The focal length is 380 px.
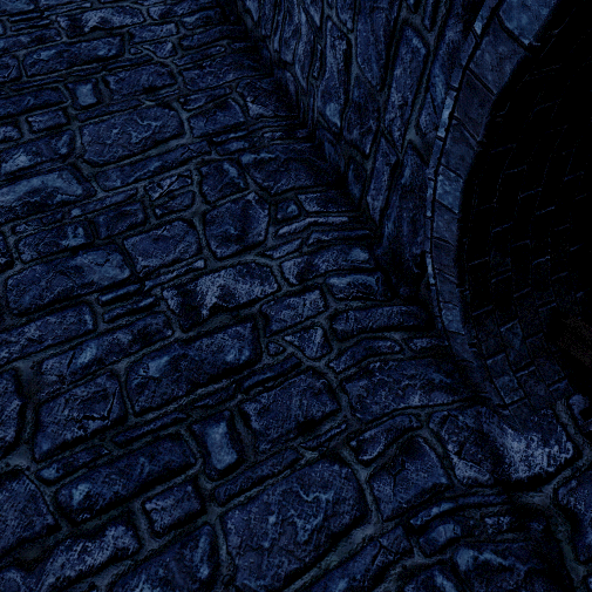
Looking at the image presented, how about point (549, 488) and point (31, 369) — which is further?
point (31, 369)

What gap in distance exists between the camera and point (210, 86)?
3.97 m

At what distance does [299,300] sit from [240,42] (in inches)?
120

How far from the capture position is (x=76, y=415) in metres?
2.52

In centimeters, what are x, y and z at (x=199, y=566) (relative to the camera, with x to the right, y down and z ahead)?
(-56, 159, 212)

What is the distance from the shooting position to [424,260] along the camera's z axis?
2666 millimetres

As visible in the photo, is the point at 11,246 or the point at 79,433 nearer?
the point at 79,433

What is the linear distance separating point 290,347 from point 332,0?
2.36 m

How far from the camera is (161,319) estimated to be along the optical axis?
9.29 feet

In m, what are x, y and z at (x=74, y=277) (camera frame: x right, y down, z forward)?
(-1.65, -0.12, 2.98)

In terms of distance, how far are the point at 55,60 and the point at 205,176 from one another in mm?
2090

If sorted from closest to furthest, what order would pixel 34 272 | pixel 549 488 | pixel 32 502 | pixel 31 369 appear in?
pixel 549 488
pixel 32 502
pixel 31 369
pixel 34 272

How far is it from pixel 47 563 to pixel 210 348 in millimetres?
1515

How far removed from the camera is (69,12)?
443cm

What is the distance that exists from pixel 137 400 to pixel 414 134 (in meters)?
2.47

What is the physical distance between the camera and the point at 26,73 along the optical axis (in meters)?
3.99

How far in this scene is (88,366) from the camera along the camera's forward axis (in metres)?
2.67

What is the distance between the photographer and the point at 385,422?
2.48m

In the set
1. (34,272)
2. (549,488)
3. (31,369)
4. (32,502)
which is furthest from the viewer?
(34,272)

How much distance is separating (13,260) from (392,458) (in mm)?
3135

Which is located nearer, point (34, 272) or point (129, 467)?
point (129, 467)

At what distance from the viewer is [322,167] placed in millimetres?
3473

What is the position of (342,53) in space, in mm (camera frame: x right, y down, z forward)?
(347, -1705, 2795)
